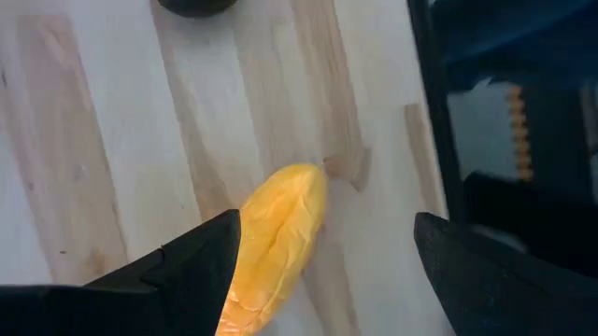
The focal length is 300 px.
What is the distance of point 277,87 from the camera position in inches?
8.15

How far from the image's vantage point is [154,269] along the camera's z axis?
64 millimetres

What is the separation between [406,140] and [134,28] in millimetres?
202

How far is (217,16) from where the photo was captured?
194 millimetres

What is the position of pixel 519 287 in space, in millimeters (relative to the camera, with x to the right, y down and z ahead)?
(45, 24, 62)

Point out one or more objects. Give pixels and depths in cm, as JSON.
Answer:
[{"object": "elongated orange-yellow fruit", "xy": [273, 245], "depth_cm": 15.7}]

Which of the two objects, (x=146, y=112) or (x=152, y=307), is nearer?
(x=152, y=307)

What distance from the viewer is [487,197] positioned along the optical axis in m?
0.261

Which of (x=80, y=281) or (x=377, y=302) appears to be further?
(x=377, y=302)

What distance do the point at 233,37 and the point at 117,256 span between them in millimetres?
155

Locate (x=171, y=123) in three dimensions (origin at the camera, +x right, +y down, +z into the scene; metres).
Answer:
(-0.081, -0.029, 0.188)

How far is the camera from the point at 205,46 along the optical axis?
0.193 metres

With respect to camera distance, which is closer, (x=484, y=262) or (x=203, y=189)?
(x=484, y=262)

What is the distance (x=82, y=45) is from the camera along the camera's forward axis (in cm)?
17.4

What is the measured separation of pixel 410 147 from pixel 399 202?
44mm

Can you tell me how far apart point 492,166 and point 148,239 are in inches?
10.87

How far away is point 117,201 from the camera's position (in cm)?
18.0

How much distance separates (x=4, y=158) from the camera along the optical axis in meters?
0.164
